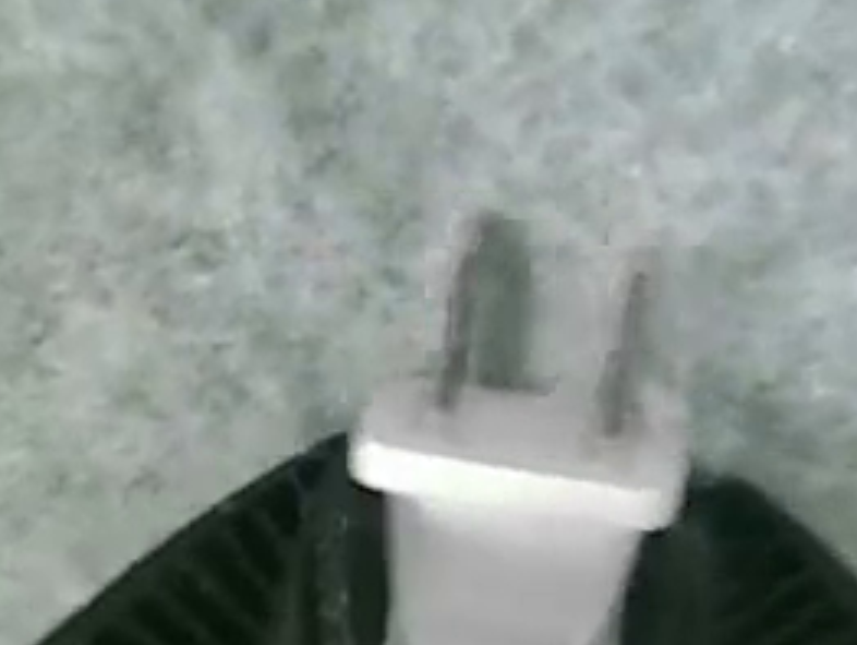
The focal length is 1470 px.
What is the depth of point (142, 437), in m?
0.12
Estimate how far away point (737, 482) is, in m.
0.12
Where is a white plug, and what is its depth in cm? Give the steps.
Location: (521, 492)
Edge pixels: (352, 465), (620, 594)
Apparent size = √((620 - 352)² + (594 - 465)²) = 297 px
Real size ≈ 2.3 cm
Distance = focal length · real size / apparent size = 1470 · 2.3 / 297 = 11.4 cm
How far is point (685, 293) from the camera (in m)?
0.11
